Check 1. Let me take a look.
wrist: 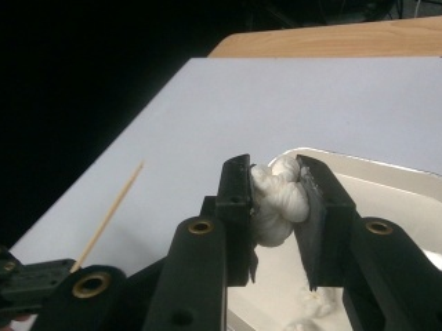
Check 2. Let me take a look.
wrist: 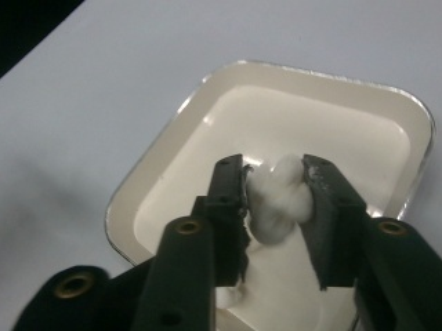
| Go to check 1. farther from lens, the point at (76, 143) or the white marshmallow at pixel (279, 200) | The point at (76, 143) |
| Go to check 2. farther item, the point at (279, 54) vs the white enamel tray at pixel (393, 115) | The point at (279, 54) |
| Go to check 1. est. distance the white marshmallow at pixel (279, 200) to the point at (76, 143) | 35 inches |
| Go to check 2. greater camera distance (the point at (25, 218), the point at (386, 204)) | The point at (25, 218) |
